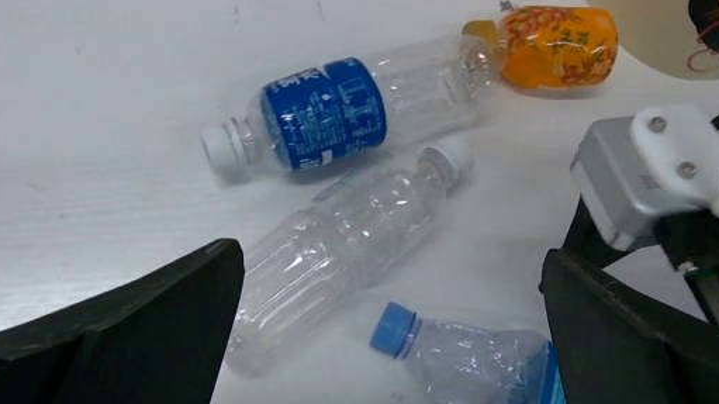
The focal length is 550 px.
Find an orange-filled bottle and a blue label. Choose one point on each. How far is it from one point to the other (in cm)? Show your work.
Orange-filled bottle: pixel (550, 48), depth: about 42.3 cm
Blue label: pixel (325, 116), depth: about 34.8 cm
Gap across the image: about 17.2 cm
Depth gap = 42.3 - 34.8 = 7.5 cm
Total distance = sqrt(gap across the image^2 + depth gap^2) = sqrt(17.2^2 + 7.5^2) = 18.8 cm
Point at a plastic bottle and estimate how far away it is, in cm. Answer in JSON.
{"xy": [407, 95], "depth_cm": 43.4}
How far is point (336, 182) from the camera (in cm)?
39.6
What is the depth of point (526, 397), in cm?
35.2
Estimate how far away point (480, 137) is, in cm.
44.3
